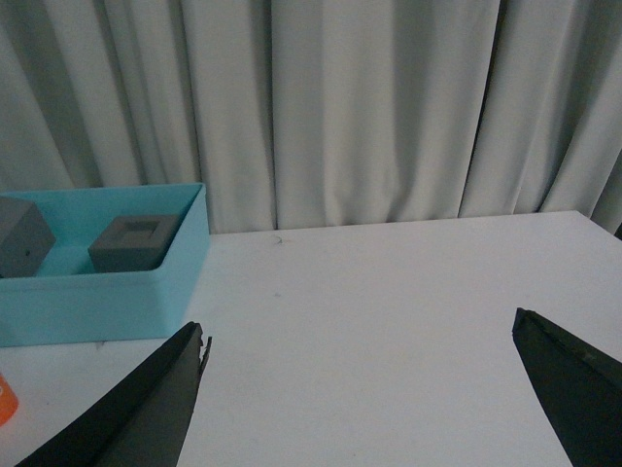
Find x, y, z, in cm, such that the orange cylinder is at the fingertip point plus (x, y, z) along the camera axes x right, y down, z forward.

-30.0, 13.1, 26.9

